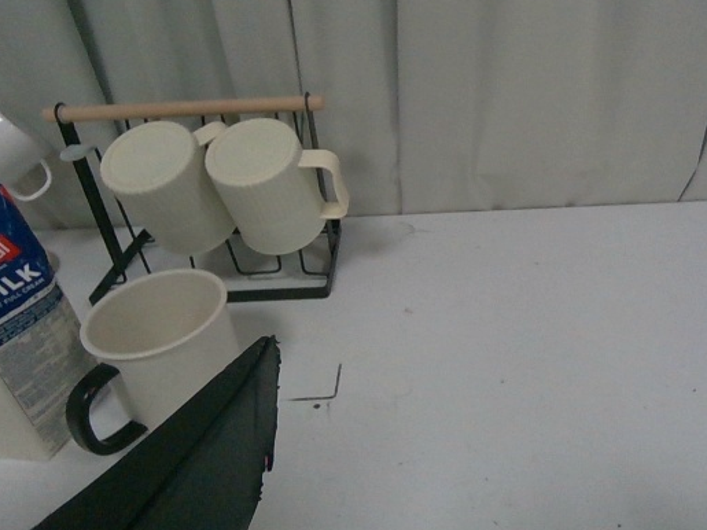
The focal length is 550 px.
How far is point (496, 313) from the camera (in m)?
0.504
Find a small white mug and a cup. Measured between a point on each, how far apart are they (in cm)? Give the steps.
Small white mug: at (153, 169), depth ≈ 42.3 cm
Cup: at (158, 332), depth ≈ 42.4 cm
Offset in the image plane ≈ 12.7 cm
Depth offset = 42.4 - 42.3 = 0.1 cm
Total distance = √(offset in the image plane² + depth offset²) = √(12.7² + 0.1²) = 12.7 cm
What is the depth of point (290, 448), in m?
0.384
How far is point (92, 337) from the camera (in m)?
0.360
